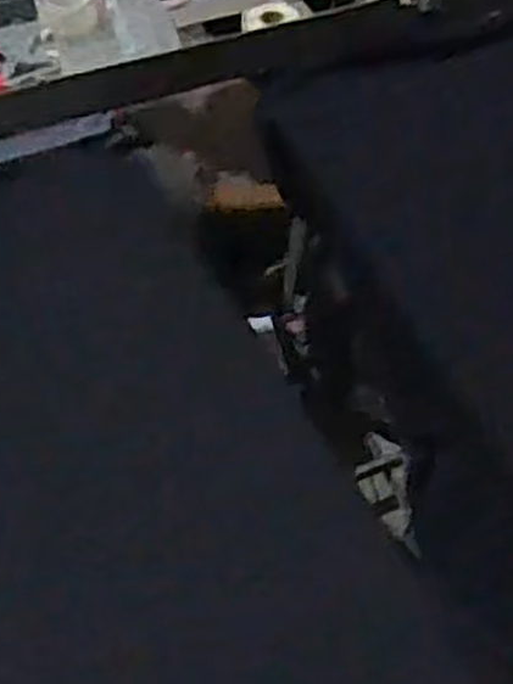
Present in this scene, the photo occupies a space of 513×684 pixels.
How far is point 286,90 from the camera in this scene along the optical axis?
1.06m

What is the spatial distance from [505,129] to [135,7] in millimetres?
431

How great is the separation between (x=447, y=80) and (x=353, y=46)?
0.11m

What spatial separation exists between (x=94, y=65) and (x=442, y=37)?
0.38 metres

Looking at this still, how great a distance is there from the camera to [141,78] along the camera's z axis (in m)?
1.01

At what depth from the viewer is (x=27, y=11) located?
1.05m

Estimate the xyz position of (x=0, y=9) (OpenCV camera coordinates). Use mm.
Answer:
(-271, -352, 1049)

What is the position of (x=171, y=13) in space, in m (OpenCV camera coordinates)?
(-0.095, -0.372, 1.108)

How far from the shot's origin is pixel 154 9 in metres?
1.08

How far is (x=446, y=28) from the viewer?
3.419ft

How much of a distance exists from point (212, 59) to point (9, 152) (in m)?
0.24

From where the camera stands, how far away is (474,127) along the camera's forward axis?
1014mm

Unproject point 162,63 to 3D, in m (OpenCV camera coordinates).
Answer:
(-0.097, -0.292, 1.020)

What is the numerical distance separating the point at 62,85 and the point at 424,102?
0.39 m

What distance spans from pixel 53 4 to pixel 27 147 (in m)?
0.18

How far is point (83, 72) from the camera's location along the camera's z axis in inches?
38.70

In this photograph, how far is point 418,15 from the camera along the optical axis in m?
1.06

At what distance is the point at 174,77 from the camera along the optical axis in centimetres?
103.0
